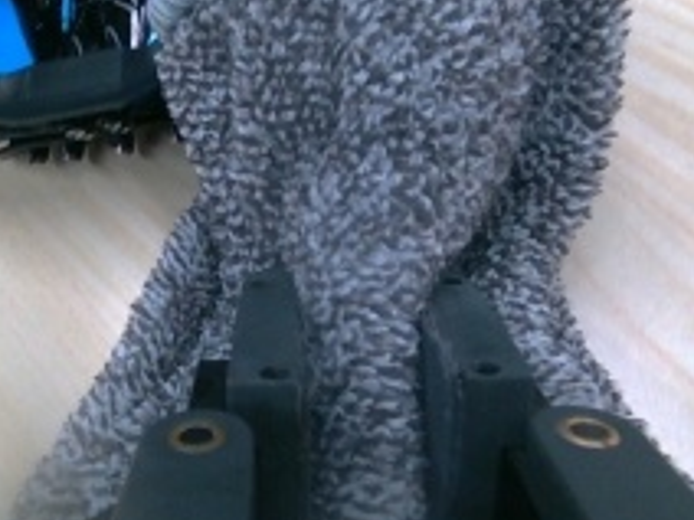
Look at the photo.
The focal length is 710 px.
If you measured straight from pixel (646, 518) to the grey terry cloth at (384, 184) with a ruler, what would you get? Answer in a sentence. It comes to 4.1 cm.
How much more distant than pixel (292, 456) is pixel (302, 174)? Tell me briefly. About 2.1 cm further away.
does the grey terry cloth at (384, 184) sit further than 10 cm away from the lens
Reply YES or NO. NO
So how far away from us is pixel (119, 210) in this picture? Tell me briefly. Roughly 14.1 cm from the viewpoint.
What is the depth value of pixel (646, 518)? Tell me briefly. Around 5.6 cm.
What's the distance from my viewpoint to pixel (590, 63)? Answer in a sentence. The depth is 9.2 cm.
